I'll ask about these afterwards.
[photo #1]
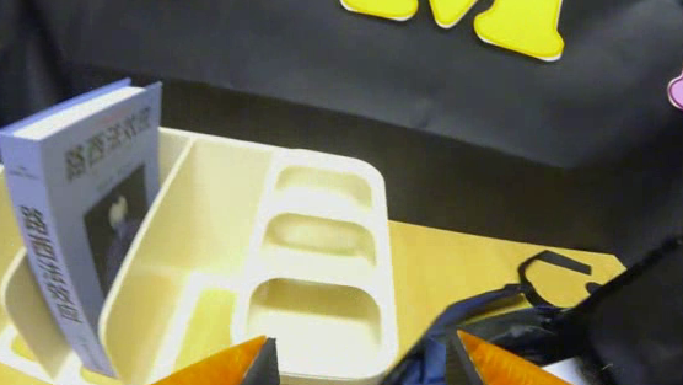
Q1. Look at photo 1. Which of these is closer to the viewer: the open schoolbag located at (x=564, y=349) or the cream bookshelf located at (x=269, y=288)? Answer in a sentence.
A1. In the depth comparison of the open schoolbag located at (x=564, y=349) and the cream bookshelf located at (x=269, y=288), the closer one is the cream bookshelf.

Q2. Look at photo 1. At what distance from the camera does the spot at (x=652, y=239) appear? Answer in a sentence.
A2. The spot at (x=652, y=239) sits 60.8 cm from the camera.

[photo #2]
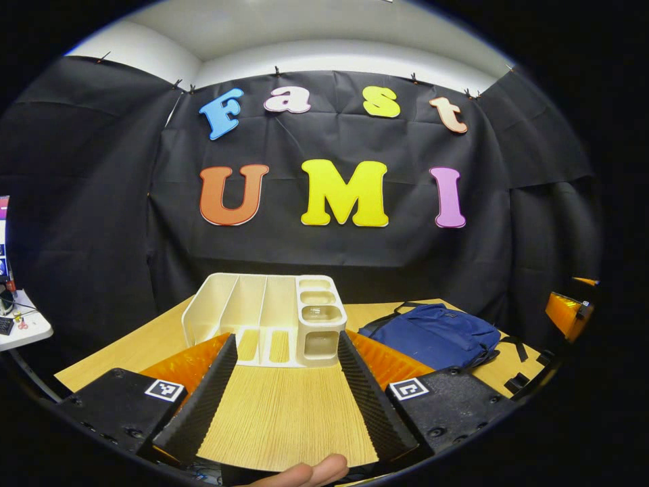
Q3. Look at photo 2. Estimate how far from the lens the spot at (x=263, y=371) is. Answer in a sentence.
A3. From where the picture was taken, the spot at (x=263, y=371) is about 37.2 cm away.

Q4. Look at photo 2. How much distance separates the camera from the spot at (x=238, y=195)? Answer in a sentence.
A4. The estimated depth of the spot at (x=238, y=195) from the camera is 82.0 cm.

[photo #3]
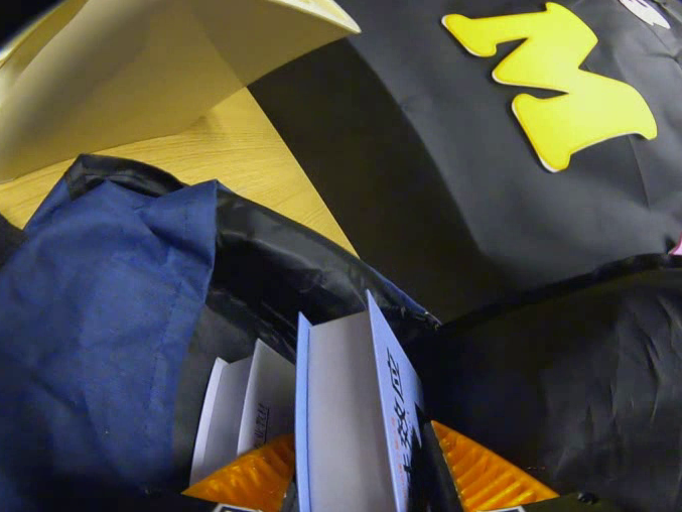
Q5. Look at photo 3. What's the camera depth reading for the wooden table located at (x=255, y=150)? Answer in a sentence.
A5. Relative to the camera, the wooden table located at (x=255, y=150) sits at a depth of 36.7 cm.

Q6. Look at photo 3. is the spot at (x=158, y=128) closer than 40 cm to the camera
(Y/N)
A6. Y.

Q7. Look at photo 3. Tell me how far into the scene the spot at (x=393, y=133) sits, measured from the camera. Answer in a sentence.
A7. In camera coordinates, the spot at (x=393, y=133) has a depth of 43.9 cm.

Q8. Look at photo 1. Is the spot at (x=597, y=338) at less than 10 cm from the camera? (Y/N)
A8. N.

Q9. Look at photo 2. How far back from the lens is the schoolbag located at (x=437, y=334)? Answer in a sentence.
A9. Relative to the camera, the schoolbag located at (x=437, y=334) sits at a depth of 41.7 cm.

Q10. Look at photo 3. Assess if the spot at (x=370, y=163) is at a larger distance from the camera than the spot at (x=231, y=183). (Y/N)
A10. Y.

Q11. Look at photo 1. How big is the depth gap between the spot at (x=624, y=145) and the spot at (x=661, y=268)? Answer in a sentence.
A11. Measured from the camera, the spot at (x=624, y=145) sits behind the spot at (x=661, y=268) by 28.9 cm.

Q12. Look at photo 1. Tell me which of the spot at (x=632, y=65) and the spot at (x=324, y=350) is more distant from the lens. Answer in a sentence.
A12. Of the spot at (x=632, y=65) and the spot at (x=324, y=350), the one with the larger depth is the spot at (x=632, y=65).

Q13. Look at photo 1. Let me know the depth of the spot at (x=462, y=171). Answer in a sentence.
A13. Looking through the camera, the spot at (x=462, y=171) is about 59.5 cm away.

